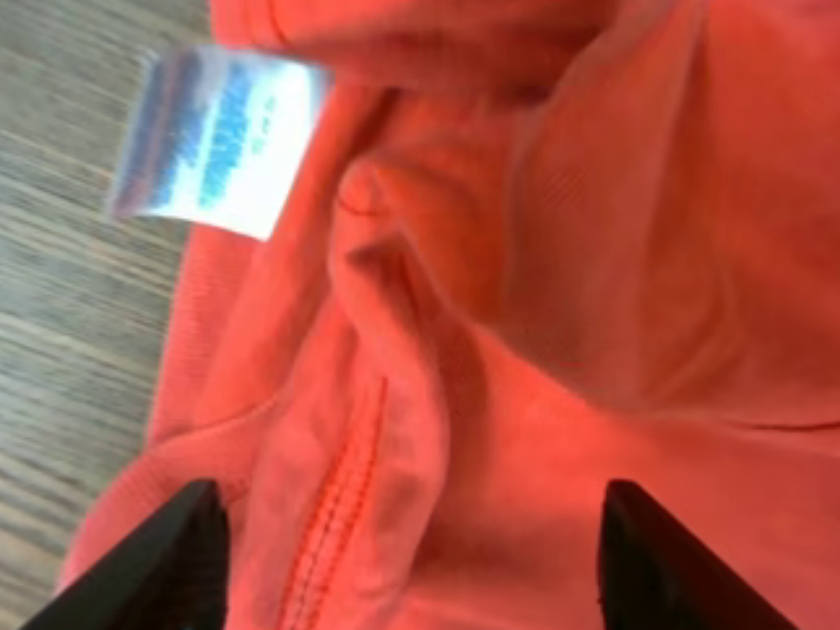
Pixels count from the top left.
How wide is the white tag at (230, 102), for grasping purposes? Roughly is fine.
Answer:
32mm
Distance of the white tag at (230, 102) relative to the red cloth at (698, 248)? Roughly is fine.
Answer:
92mm
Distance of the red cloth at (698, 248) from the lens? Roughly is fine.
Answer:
162mm
